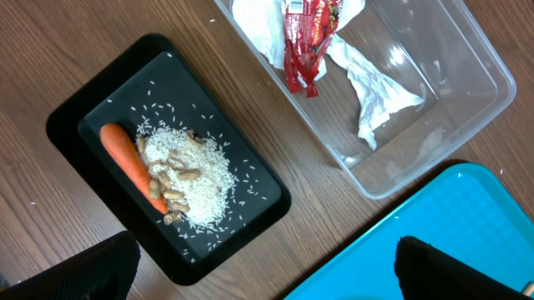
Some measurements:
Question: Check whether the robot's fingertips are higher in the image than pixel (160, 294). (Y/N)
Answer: Y

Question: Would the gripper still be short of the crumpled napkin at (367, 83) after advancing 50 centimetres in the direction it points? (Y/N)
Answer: N

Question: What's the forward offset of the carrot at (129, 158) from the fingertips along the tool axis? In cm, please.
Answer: 23.2 centimetres

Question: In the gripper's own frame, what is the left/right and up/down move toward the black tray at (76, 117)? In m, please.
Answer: left: 0.252 metres and down: 0.043 metres

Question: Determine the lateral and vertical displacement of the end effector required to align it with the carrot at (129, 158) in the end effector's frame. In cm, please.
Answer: left: 17.6 centimetres and down: 8.7 centimetres

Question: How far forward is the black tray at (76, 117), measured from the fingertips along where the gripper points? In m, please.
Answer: 0.264 metres

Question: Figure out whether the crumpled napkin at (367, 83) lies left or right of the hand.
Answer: right

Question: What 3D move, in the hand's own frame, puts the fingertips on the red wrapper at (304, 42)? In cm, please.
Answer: right: 4.3 centimetres, up: 4.8 centimetres and forward: 26.9 centimetres

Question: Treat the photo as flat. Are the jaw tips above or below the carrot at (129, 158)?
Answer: below

